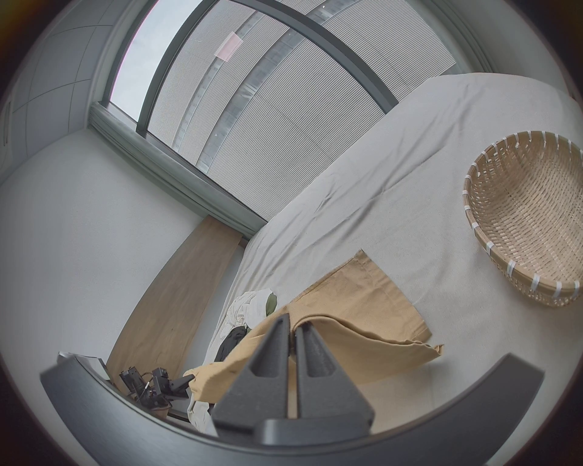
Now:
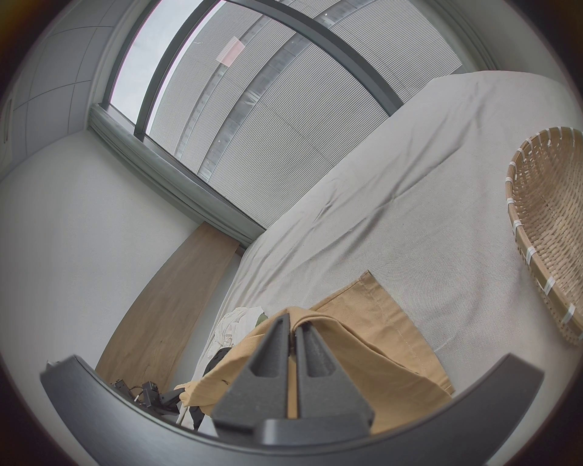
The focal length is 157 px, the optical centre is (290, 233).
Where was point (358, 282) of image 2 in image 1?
[353, 259]
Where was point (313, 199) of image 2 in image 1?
[314, 192]
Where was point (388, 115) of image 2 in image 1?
[384, 112]
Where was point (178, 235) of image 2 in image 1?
[184, 229]
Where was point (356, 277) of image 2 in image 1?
[352, 255]
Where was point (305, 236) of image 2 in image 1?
[307, 225]
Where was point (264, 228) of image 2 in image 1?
[266, 221]
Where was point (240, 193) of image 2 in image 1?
[243, 187]
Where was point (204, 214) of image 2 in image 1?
[208, 207]
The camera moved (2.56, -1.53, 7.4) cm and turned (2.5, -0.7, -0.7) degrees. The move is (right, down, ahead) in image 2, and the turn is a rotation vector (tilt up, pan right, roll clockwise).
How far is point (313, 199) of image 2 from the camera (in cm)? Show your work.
Same point in image 1: (314, 192)
Lens distortion: small
With the camera's turn undone = (314, 192) rotated by (-2.5, 0.7, 0.7) degrees = (316, 199)
Parallax in x = 316 − 313 = 3 px, too small to triangulate
Depth ≈ 81.2 cm
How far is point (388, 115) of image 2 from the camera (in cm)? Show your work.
Same point in image 1: (384, 112)
Lens distortion: too large to triangulate
Depth ≈ 78.1 cm
